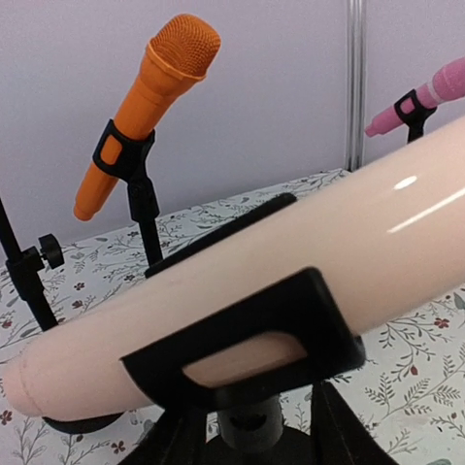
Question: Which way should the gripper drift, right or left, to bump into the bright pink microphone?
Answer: Right.

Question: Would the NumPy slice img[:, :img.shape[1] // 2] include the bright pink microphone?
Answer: No.

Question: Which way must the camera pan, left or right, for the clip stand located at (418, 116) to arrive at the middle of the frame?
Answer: Right.

